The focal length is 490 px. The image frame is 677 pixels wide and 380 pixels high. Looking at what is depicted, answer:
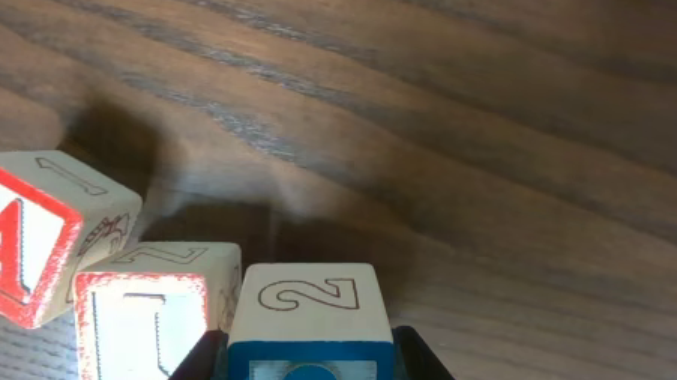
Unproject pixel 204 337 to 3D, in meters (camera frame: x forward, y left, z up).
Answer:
(0.088, 0.025, -0.027)

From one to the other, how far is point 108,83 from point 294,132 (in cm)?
5.2

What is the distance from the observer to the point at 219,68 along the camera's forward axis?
0.124 meters

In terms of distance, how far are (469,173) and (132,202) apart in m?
0.086

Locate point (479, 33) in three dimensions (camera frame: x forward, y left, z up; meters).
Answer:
(0.121, -0.034, 0.038)

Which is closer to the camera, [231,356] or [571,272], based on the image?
[231,356]

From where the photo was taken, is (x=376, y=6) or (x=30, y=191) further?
(x=376, y=6)

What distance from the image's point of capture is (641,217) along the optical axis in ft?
0.408

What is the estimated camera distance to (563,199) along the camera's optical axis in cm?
12.4

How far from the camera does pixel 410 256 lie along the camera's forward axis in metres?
0.127

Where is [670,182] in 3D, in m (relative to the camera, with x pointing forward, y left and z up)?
(0.123, -0.080, 0.002)

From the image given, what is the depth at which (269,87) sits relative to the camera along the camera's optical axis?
0.124 m

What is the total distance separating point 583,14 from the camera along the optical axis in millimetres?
120

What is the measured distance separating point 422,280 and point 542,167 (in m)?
0.041

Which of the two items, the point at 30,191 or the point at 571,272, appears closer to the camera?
the point at 30,191

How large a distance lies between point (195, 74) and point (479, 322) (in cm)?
9.8

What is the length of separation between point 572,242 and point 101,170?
12.4 cm

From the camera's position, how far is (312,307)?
9.5 centimetres

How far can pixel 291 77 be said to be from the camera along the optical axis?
0.124 metres

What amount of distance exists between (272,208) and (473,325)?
6.0cm

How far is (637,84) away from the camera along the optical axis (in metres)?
0.121
